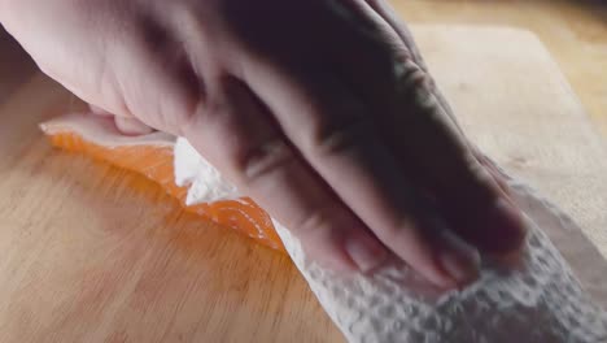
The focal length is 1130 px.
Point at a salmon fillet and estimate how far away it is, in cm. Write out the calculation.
Pixel: (156, 170)
Opposite edges: (55, 118), (283, 246)
Apparent span = sqrt((283 - 55)^2 + (246 - 118)^2) = 261 px
True span ≈ 9.0 cm
Distance = focal length * true span / apparent span = 1130 * 9.0 / 261 = 39.0 cm
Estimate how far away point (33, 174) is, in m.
0.39
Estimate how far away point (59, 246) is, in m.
0.35
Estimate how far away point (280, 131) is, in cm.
30.3
